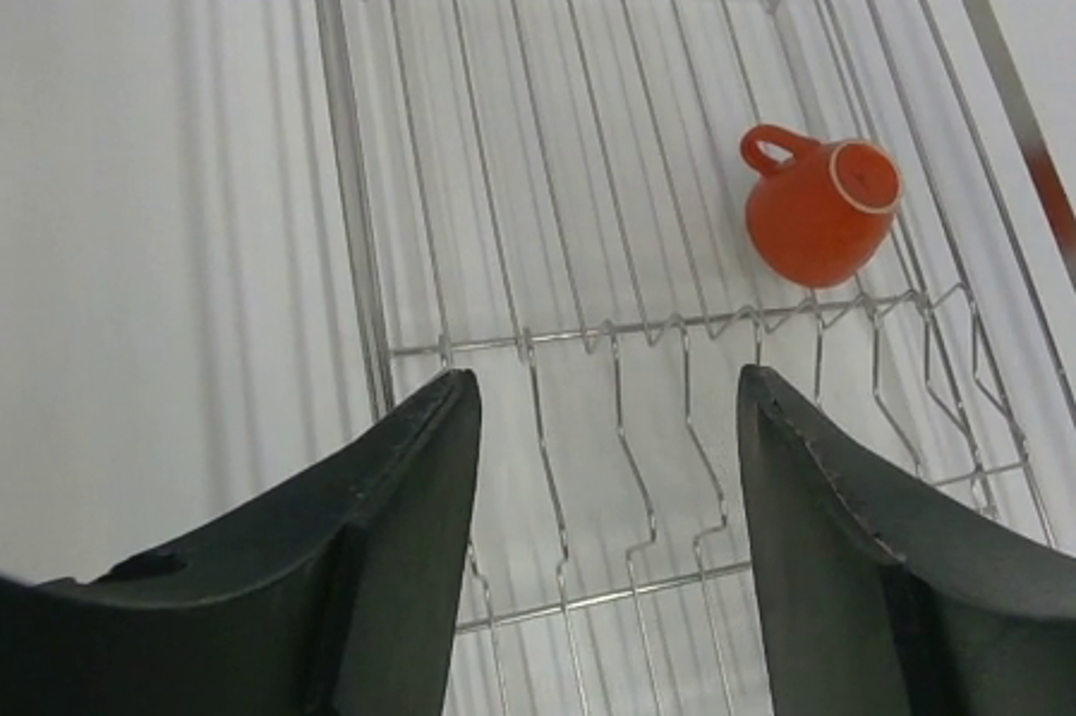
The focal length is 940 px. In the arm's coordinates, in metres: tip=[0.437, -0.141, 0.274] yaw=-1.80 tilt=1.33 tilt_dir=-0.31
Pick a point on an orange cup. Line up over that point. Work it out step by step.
Orange cup: at (823, 199)
Going straight down, the gripper lands at: (393, 583)
Gap right in the picture ~ 0.162 m
Gap up in the picture ~ 0.161 m
Picture right, in the arm's axes = (cos(yaw), sin(yaw)) = (cos(-1.80), sin(-1.80)) = (-0.227, -0.974)
Picture up, in the arm's axes = (-sin(yaw), cos(yaw)) = (0.974, -0.227)
Move = gap right * picture right + gap up * picture up = 0.162 * (-0.227, -0.974) + 0.161 * (0.974, -0.227) = (0.120, -0.194) m
Target = tip + move = (0.437, -0.141) + (0.120, -0.194) = (0.557, -0.335) m
Distance to move = sqrt(0.120**2 + (-0.194)**2) = 0.228 m
Lined up before the move (within 0.02 m)? 0.228 >= 0.02, so no
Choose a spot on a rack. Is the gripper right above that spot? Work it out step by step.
Rack: at (557, 41)
Going straight down, the gripper lands at: (393, 583)
Gap right in the picture ~ 0.055 m
Gap up in the picture ~ 0.271 m
Picture right, in the arm's axes = (cos(yaw), sin(yaw)) = (cos(-1.80), sin(-1.80)) = (-0.227, -0.974)
Picture up, in the arm's axes = (-sin(yaw), cos(yaw)) = (0.974, -0.227)
Move = gap right * picture right + gap up * picture up = 0.055 * (-0.227, -0.974) + 0.271 * (0.974, -0.227) = (0.251, -0.115) m
Target = tip + move = (0.437, -0.141) + (0.251, -0.115) = (0.688, -0.256) m
Distance to move = sqrt(0.251**2 + (-0.115)**2) = 0.276 m
Lined up (within 0.02 m)? 0.276 >= 0.02, so no
